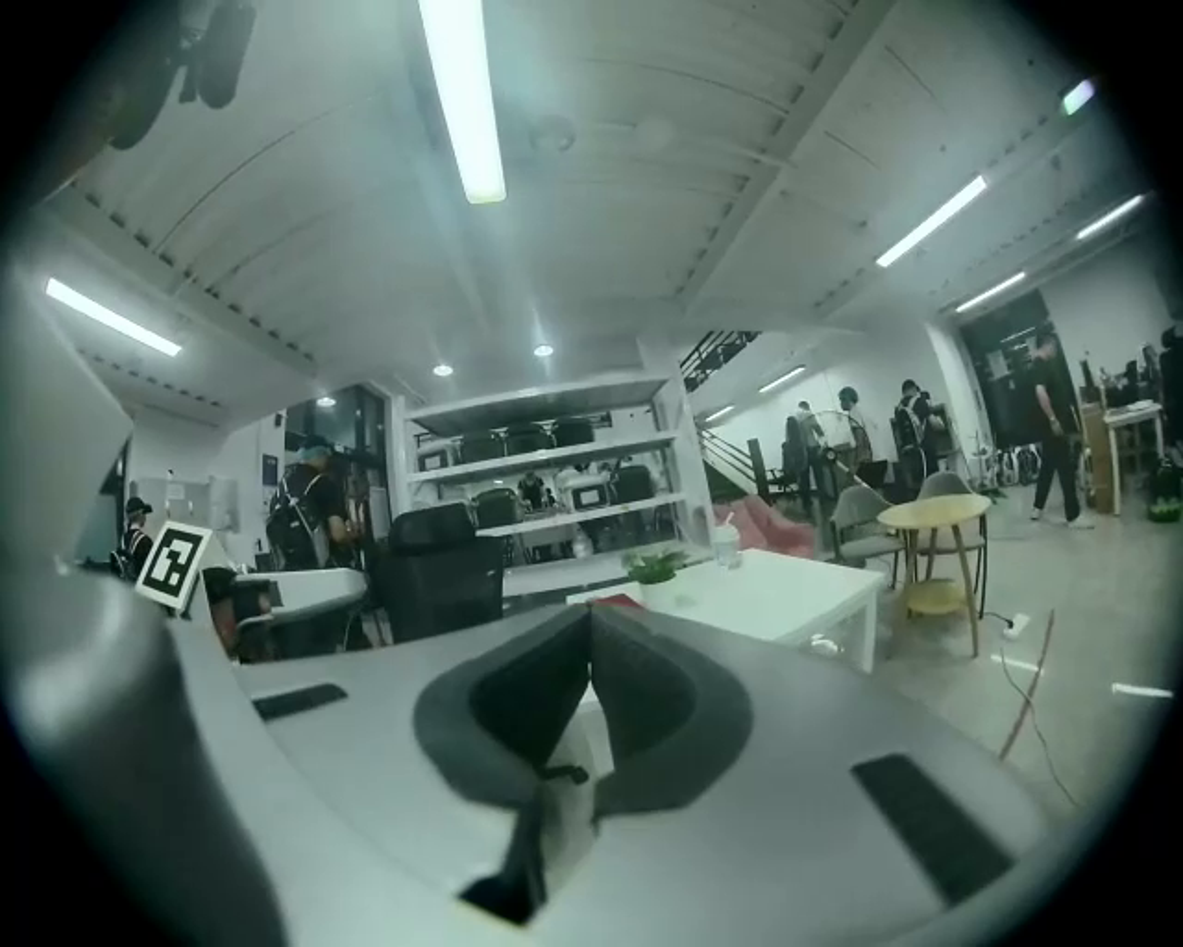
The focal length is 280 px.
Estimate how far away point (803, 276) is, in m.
2.131
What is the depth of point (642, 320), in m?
2.447
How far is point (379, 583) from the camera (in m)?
0.873
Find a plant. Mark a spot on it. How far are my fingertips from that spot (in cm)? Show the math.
Where the fingertips would meet: pixel (573, 598), depth ≈ 10.7 cm
Plant: pixel (651, 570), depth ≈ 69.4 cm
Ahead = object depth − fingertip depth = 69.4 − 10.7 = 58.7 cm
Right of the fingertips ≈ 16.7 cm
Down from the fingertips ≈ 21.6 cm
Distance = √(ahead² + right² + down²) = √(58.7² + 16.7² + 21.6²) = 64.7 cm
